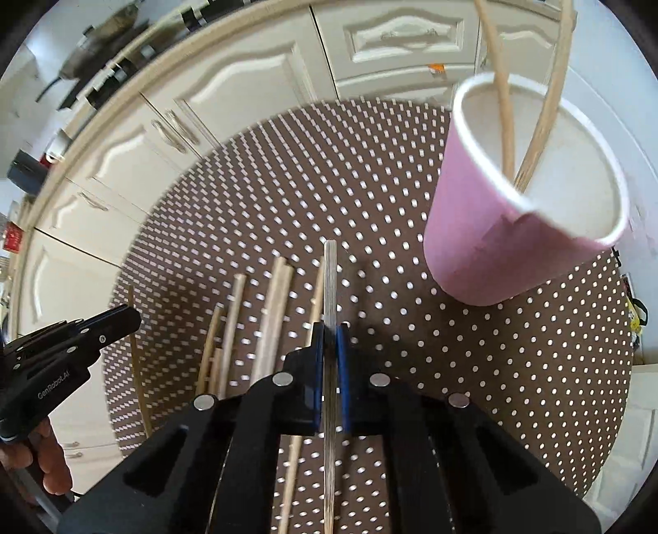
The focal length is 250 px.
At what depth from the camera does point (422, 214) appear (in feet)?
0.539

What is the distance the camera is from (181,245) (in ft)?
0.678

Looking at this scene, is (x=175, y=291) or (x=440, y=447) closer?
(x=440, y=447)

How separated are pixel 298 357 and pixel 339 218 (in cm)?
11.1

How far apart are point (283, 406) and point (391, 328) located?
0.310 feet

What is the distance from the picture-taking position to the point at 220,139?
1.801 ft

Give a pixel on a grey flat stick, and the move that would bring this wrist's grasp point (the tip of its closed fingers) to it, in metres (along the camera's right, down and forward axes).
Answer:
(330,283), offset (0.000, -0.029, 0.001)

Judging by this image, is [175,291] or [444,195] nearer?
[444,195]

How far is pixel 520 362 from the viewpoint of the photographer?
11.9 centimetres

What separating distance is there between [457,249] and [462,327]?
0.206 feet

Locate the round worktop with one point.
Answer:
[493,369]

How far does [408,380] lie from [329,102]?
10.09 inches

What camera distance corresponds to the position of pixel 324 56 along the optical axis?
15.83 inches

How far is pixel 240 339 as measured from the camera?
166 mm

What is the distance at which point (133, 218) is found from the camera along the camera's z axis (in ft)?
2.311

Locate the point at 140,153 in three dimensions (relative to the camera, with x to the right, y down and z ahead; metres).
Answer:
(-0.496, -0.305, 0.483)

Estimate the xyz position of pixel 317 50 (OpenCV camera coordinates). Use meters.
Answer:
(-0.022, -0.454, 0.384)

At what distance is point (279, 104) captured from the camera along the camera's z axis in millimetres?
504

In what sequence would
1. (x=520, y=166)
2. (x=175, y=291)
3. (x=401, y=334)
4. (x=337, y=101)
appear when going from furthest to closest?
(x=337, y=101) > (x=175, y=291) > (x=401, y=334) > (x=520, y=166)
